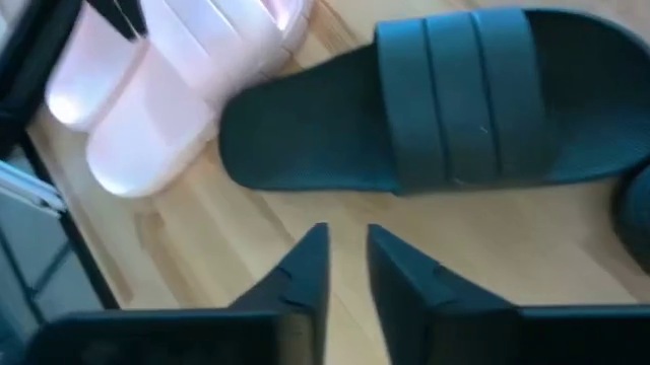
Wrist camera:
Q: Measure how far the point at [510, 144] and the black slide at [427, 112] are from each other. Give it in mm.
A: about 40 mm
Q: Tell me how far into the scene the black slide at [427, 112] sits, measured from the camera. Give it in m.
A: about 0.157 m
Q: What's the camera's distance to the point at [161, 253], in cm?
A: about 29.0 cm
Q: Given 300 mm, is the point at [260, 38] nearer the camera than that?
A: yes
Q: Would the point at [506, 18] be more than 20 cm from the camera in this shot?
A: no
